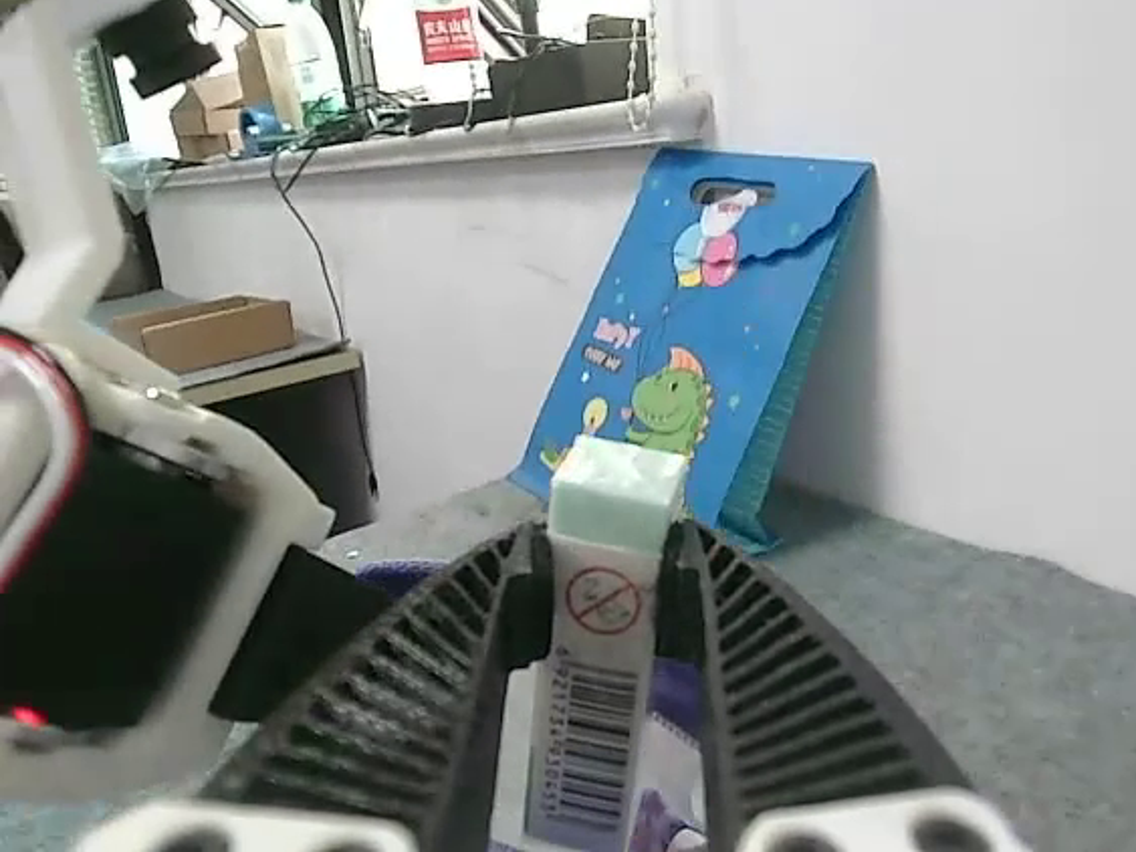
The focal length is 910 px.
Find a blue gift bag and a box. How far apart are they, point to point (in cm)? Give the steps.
Blue gift bag: pixel (693, 346), depth ≈ 56.2 cm
Box: pixel (263, 55), depth ≈ 132.6 cm
Offset across the image ≈ 74.5 cm
Depth offset = 132.6 - 56.2 = 76.4 cm
Total distance = √(offset across the image² + depth offset²) = √(74.5² + 76.4²) = 106.7 cm
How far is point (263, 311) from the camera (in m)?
1.188
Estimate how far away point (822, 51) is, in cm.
53.5
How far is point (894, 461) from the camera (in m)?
0.557
